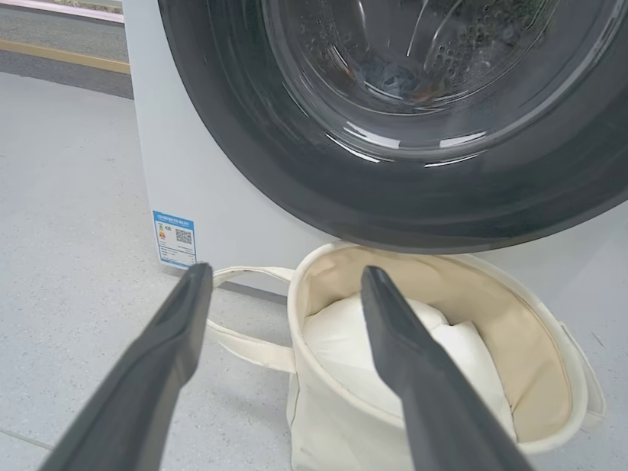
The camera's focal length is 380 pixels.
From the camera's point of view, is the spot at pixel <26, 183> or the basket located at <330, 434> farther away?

spot at pixel <26, 183>

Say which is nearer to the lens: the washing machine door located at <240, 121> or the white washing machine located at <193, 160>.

washing machine door

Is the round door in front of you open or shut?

Shut

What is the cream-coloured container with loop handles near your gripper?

It's a soft basket with white items inside.

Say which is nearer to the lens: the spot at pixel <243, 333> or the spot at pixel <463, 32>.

spot at pixel <463, 32>

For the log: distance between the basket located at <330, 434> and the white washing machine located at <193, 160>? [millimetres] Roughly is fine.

364

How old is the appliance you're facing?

Can't tell from the photo

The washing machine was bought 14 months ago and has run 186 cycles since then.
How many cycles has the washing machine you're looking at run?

The washing machine has run 186 cycles.

